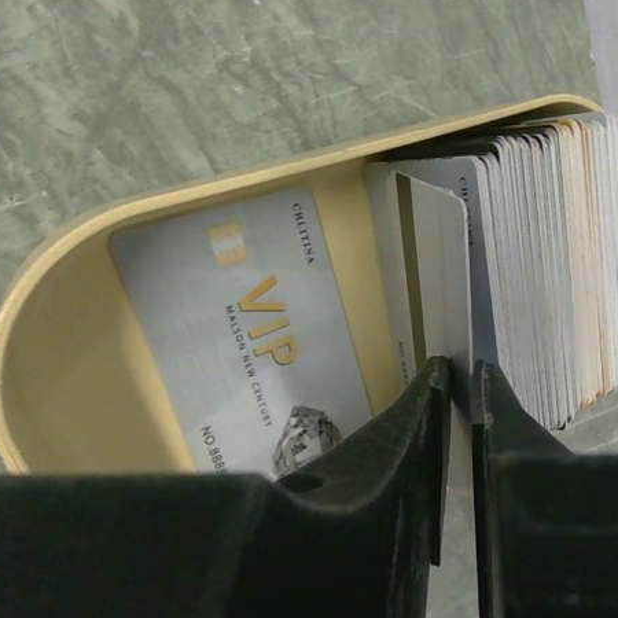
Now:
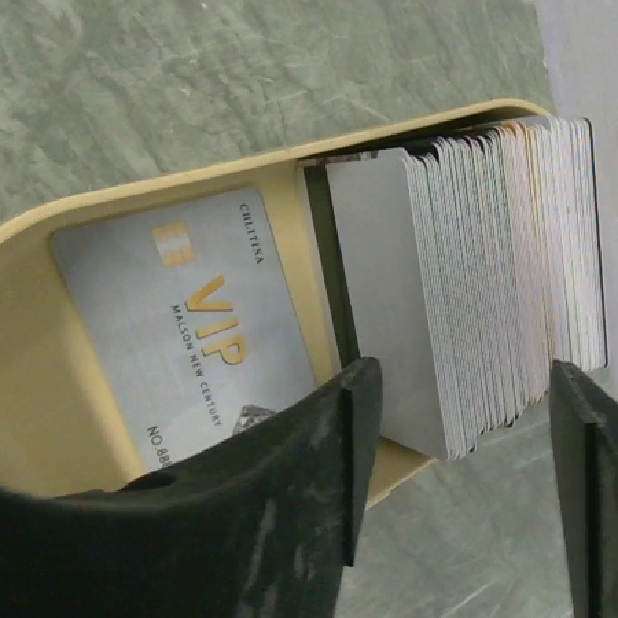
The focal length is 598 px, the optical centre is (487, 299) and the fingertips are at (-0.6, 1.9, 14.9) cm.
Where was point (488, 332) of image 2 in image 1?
[546, 332]
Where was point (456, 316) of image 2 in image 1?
[517, 316]
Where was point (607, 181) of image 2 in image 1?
out of view
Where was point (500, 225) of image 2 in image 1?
[557, 226]
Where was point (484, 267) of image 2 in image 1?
[542, 267]
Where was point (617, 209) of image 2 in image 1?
out of view
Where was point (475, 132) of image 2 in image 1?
[533, 130]
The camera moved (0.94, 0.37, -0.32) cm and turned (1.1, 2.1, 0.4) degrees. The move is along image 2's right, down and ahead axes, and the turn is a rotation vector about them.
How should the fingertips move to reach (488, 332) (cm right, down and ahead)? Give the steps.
In image 1: (546, 332)
Lens distortion: small
Corrected for the turn = (546, 332) rotated by (-1.1, -2.1, -0.4) degrees = (524, 343)
Parallax in x = 524 − 488 = 36 px
Pixels from centre = 524 − 487 = 37 px
Depth = (focal length × move right − pixels from centre × move ahead) ÷ parallax = (598 × 0.94 − 37 × (-0.32)) ÷ 36 = (562.12 − (-11.84)) ÷ 36 = 573.96 ÷ 36 = 15.9 cm
Right of the camera = (x − centre x) × depth ÷ focal length = (488 − 487) × 15.9 ÷ 598 = 0.0 cm
Down from the camera = (y − centre y) × depth ÷ focal length = (332 − 299) × 15.9 ÷ 598 = 0.9 cm
From the fingertips = (right, down, depth) − fingertips = (0.0, 0.9, 15.9) − (-0.6, 1.9, 14.9) = (0.6, -1.0, 1.0) cm
Between the fingers? maybe
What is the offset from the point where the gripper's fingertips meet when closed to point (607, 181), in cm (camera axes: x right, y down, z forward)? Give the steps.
In image 1: out of view, so can't triangulate
Depth by eye ≈ 26.7 cm
Right of the camera = (x − centre x) × depth ÷ focal length = (607 − 487) × 26.7 ÷ 598 = 5.4 cm
Down from the camera = (y − centre y) × depth ÷ focal length = (181 − 299) × 26.7 ÷ 598 = -5.3 cm
From the fingertips = (right, down, depth) − fingertips = (5.4, -5.3, 26.7) − (-0.6, 1.9, 14.9) = (6.0, -7.2, 11.8) cm
Between the fingers? no
